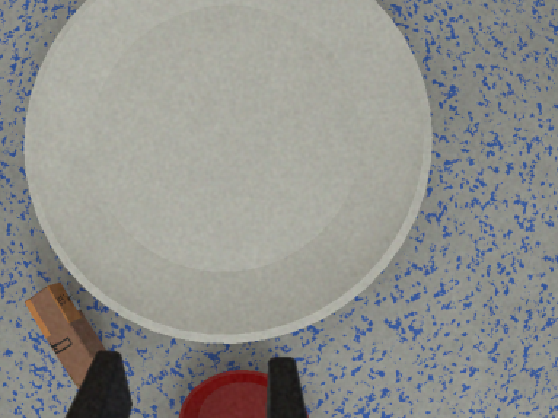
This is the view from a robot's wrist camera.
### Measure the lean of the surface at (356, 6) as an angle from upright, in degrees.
55

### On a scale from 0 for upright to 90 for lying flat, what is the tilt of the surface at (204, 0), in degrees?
69

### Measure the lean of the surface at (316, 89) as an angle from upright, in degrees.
90

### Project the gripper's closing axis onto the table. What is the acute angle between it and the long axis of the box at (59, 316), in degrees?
56

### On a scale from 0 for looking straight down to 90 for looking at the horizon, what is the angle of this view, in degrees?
2

